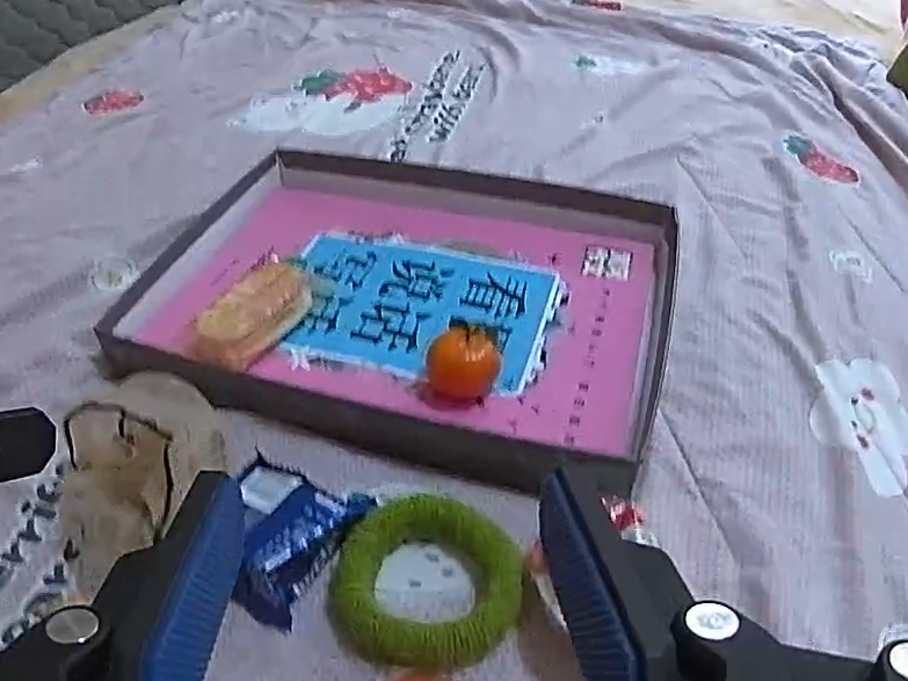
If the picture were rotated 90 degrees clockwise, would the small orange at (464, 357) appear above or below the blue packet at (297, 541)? Below
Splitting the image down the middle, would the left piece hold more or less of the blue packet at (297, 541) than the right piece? More
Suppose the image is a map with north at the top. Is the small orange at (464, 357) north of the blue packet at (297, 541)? Yes
